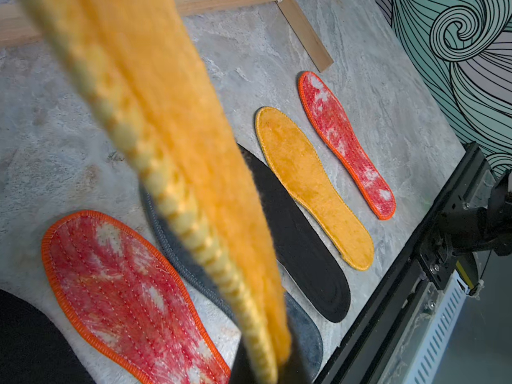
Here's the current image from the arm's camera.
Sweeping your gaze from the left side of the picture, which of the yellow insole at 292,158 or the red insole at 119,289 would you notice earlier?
the red insole
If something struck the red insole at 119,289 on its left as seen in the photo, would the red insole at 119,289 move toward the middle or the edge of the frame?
the middle
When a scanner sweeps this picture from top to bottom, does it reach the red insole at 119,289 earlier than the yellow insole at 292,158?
no
